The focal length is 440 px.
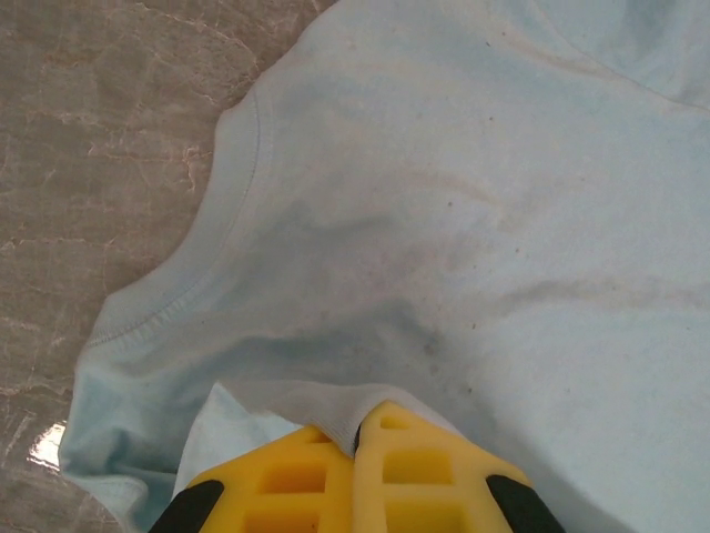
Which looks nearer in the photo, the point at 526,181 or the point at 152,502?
the point at 152,502

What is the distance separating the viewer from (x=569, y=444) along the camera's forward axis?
0.271 meters

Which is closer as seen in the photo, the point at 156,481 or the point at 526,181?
the point at 156,481

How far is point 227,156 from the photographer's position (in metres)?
0.215

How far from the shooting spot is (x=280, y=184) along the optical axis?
0.223 m

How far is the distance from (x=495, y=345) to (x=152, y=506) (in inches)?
7.95

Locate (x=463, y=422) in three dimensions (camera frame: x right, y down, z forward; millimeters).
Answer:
(67, 91, 255)

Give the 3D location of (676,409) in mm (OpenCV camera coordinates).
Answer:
(216, 93, 285)

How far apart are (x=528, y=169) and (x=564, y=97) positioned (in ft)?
0.156

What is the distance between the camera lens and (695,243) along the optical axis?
27.8 centimetres

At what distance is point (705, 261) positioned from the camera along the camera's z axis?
28.1cm

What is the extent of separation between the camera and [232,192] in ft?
0.716

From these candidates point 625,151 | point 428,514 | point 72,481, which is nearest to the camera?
point 428,514

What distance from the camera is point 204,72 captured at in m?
0.213

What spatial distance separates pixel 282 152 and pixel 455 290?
121 mm

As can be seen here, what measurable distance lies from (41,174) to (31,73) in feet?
0.150

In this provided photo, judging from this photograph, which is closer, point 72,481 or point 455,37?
point 72,481

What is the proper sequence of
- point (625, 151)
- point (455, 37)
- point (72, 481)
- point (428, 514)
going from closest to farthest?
1. point (428, 514)
2. point (72, 481)
3. point (455, 37)
4. point (625, 151)

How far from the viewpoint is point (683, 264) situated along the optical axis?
0.911 feet

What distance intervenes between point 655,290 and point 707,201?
67 mm

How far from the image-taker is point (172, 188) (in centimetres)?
21.4

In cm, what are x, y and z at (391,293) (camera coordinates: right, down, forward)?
(2.3, 1.4, 24.0)

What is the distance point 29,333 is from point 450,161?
0.756ft
